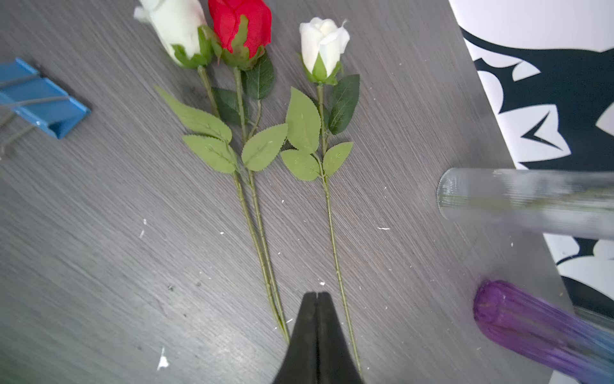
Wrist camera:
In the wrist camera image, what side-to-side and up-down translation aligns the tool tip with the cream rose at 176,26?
11 cm to the left, then 12 cm up
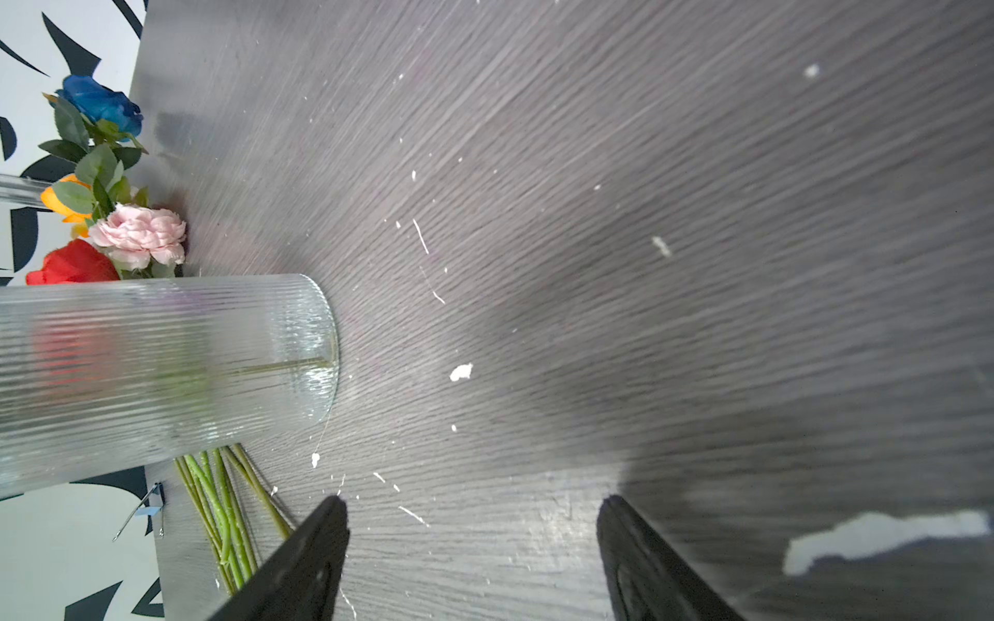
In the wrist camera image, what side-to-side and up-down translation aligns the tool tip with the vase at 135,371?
13 cm to the left, then 1 cm up
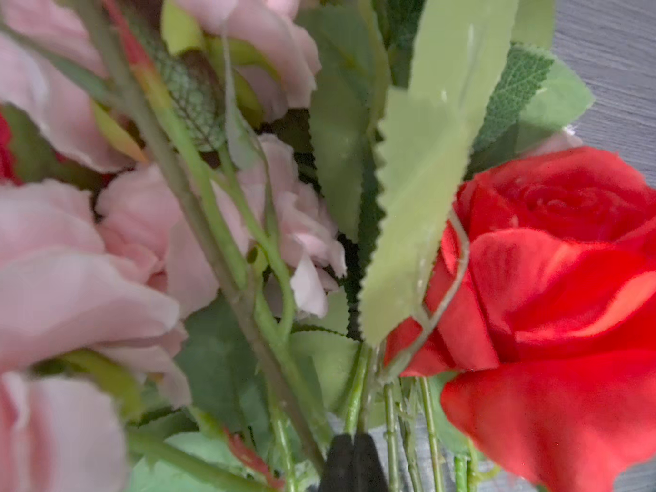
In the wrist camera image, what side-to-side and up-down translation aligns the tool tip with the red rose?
5 cm to the right, then 5 cm up
